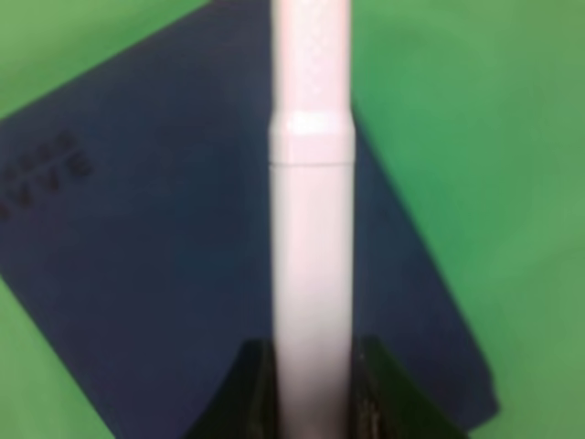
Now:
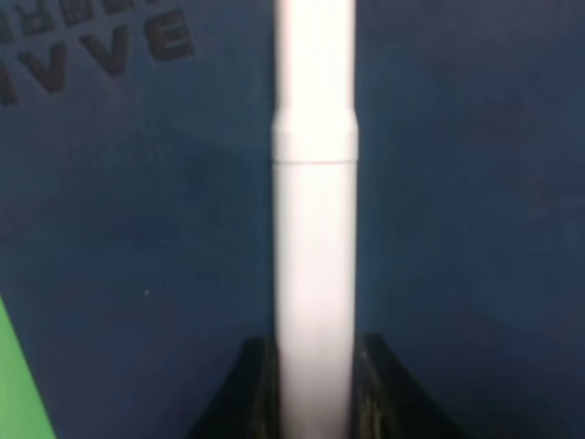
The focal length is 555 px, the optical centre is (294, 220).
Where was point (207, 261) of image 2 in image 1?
[132, 282]
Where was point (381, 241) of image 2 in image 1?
[226, 252]
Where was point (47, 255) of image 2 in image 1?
[46, 297]
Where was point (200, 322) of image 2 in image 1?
[137, 315]
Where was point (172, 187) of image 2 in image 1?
[103, 248]
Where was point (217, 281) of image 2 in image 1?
[140, 292]
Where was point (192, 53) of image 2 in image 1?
[96, 176]
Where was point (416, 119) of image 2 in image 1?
[228, 182]
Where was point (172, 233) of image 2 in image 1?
[109, 272]
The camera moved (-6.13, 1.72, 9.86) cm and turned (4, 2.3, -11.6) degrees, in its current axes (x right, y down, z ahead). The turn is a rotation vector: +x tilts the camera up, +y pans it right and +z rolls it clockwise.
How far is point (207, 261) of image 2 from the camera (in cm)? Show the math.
In image 1: (132, 282)
Lens distortion: small
With the camera's turn undone = (132, 282) rotated by (-4, -2.3, 11.6) degrees = (93, 285)
Parallax in x = 93 - 207 = -114 px
Pixels from centre = 93 - 294 = -201 px
Depth = (focal length * move right - pixels from centre * move ahead) / parallax = (555 * (-6.13) - (-201) * 9.86) / (-114) = (-3402.15 - (-1981.86)) / (-114) = -1420.29 / (-114) = 12.5 cm
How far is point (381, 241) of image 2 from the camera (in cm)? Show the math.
In image 1: (226, 252)
Lens distortion: small
With the camera's turn undone = (226, 252) rotated by (-4, -2.3, 11.6) degrees = (194, 274)
Parallax in x = 194 - 381 = -187 px
Pixels from centre = 194 - 294 = -100 px
Depth = (focal length * move right - pixels from centre * move ahead) / parallax = (555 * (-6.13) - (-100) * 9.86) / (-187) = (-3402.15 - (-986)) / (-187) = -2416.15 / (-187) = 12.9 cm
